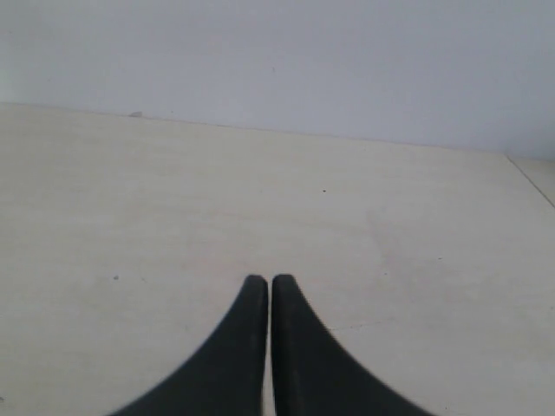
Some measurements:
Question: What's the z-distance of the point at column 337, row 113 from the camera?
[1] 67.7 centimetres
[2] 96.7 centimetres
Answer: 1

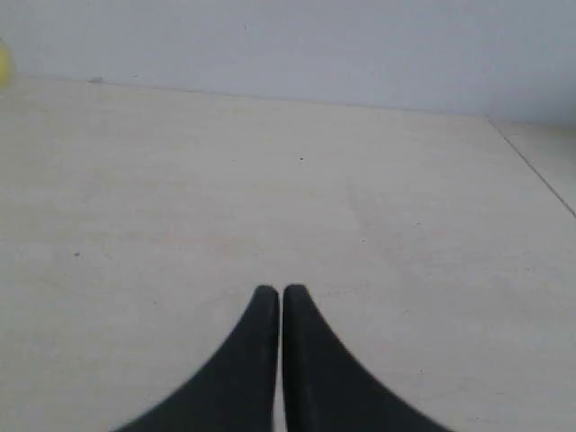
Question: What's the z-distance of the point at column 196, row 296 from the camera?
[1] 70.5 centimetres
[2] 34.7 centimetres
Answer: 2

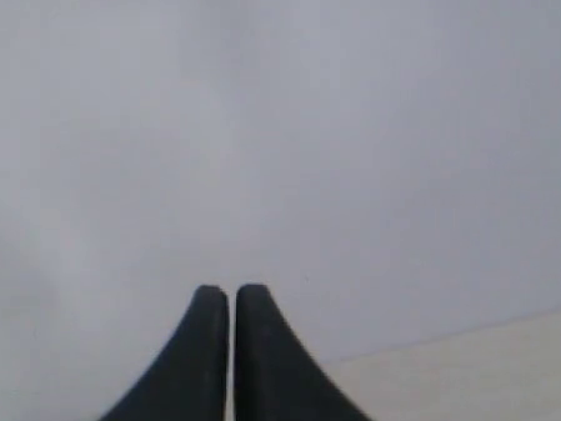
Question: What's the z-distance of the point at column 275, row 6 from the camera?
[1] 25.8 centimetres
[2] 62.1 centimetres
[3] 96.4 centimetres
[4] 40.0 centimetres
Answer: 2

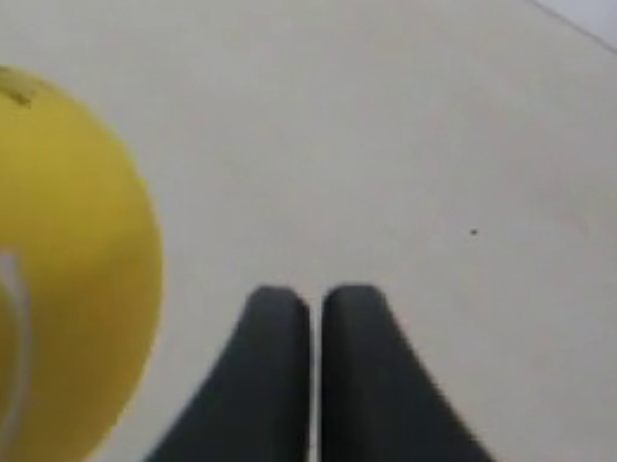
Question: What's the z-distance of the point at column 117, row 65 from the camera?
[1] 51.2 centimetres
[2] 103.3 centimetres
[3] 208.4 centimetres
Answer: 1

